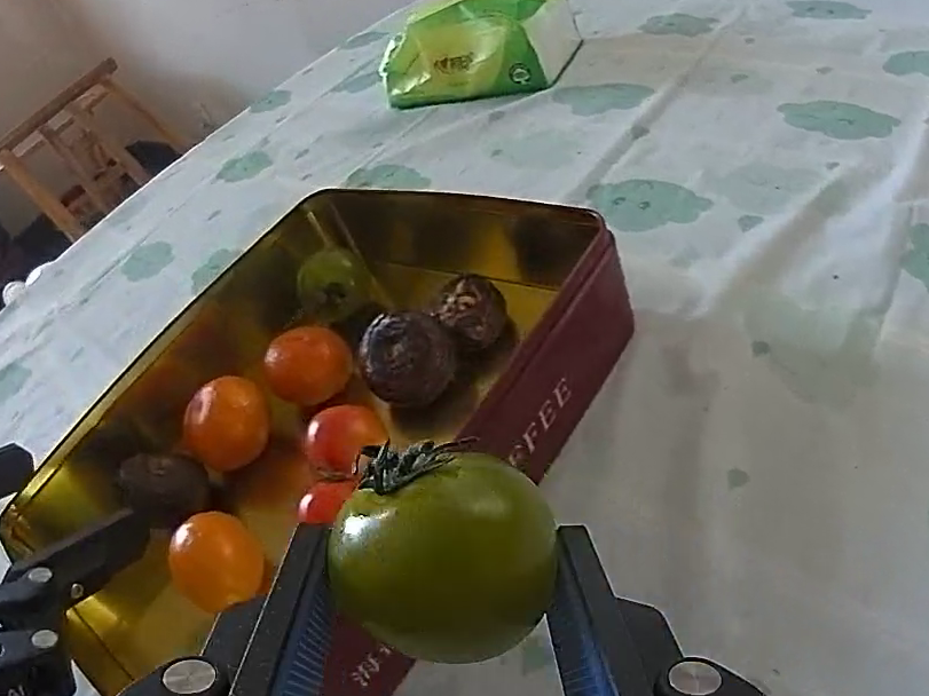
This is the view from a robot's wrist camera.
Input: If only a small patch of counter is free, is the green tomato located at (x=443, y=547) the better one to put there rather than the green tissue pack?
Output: yes
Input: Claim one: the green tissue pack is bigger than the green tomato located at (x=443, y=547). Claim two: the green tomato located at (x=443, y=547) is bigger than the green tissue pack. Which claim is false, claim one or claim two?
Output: claim two
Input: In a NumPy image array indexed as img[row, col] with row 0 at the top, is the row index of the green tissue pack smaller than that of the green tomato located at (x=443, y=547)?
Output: yes
